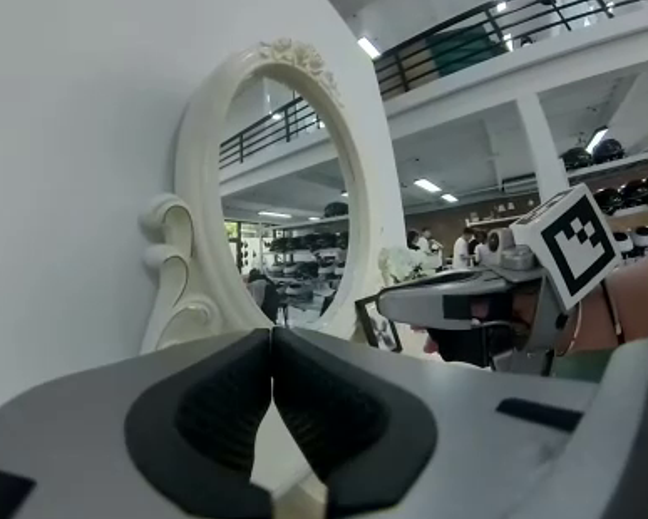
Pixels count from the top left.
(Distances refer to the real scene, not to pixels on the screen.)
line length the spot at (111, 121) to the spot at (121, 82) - 2.7 inches
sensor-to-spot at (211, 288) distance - 12.9 inches
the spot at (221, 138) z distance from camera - 13.5 inches
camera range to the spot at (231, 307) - 13.8 inches
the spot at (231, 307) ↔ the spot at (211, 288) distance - 1.7 inches
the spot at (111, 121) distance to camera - 9.3 inches
